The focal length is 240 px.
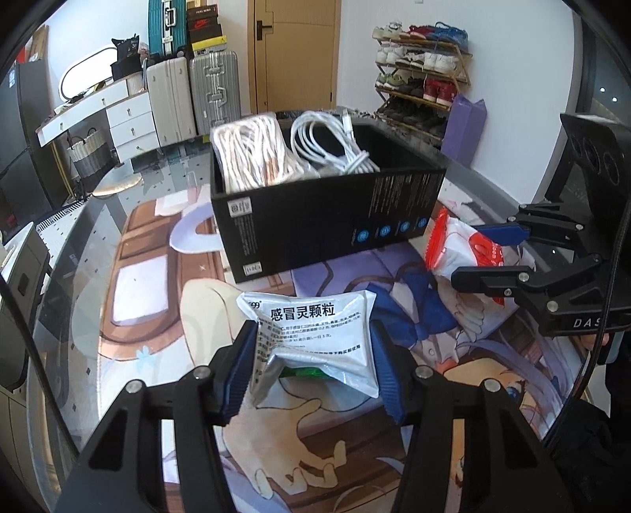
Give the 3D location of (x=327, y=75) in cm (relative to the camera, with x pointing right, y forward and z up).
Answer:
(14.1, 197.8, 195.4)

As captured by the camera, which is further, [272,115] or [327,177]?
[272,115]

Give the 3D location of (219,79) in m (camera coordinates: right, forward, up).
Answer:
(-0.656, 1.234, 1.266)

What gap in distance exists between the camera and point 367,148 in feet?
0.822

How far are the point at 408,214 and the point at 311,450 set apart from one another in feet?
0.595

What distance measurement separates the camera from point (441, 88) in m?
1.027

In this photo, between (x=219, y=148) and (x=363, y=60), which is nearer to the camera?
(x=219, y=148)

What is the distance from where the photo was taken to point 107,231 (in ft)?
0.832

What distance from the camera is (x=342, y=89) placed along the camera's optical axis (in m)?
2.086

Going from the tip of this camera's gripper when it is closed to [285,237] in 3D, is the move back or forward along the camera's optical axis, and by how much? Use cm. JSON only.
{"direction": "forward", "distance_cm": 2.7}

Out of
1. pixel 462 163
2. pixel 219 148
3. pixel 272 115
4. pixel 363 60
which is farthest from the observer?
pixel 363 60

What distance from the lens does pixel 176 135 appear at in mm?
1379

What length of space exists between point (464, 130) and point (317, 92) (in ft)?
5.584

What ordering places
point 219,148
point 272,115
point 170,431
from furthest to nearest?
point 272,115, point 219,148, point 170,431

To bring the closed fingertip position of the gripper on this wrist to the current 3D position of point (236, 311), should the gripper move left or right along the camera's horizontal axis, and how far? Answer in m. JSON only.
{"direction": "left", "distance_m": 0.053}

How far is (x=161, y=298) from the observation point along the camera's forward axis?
15.9 cm

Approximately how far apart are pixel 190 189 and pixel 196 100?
1.594m

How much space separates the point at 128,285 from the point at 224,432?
0.147 m

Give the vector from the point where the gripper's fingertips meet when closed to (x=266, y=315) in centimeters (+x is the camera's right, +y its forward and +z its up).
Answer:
(-2.7, 0.0, 0.5)

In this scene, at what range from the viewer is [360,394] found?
12.2cm

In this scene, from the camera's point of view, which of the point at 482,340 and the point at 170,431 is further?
the point at 482,340

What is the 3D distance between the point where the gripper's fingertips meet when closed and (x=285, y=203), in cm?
7.1

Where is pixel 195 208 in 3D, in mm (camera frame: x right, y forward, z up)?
(-130, 239, 59)

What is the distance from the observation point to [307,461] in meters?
0.094

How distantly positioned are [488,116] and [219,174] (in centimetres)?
165.8

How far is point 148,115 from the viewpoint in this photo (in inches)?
45.50

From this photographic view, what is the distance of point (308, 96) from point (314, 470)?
2.709 metres
